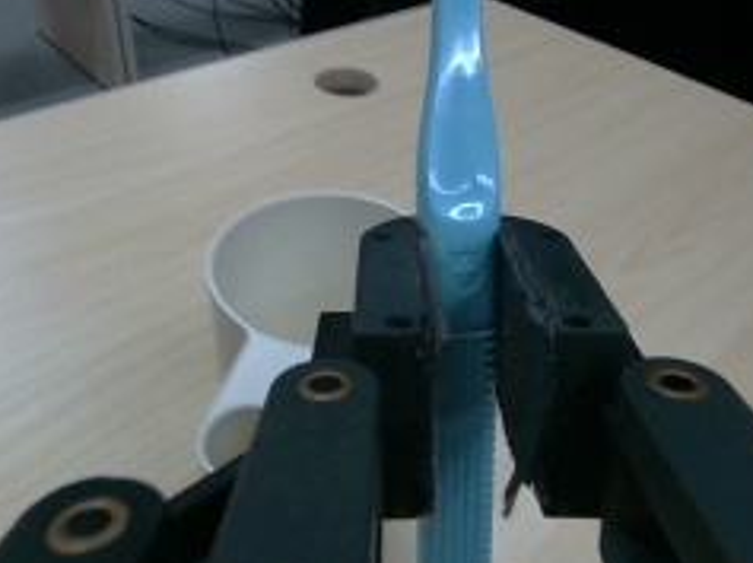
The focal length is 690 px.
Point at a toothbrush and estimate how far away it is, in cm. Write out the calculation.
Location: (459, 144)
Opposite edges: (424, 225), (497, 225)
Size in pixels = 497 - 424 = 73 px
Actual size ~ 1.0 cm
Distance = focal length * actual size / size in pixels = 690 * 1.0 / 73 = 9.5 cm
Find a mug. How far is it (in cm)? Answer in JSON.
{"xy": [293, 281], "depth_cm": 25.6}
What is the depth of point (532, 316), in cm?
8.2
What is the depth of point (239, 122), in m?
0.463
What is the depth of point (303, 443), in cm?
6.2
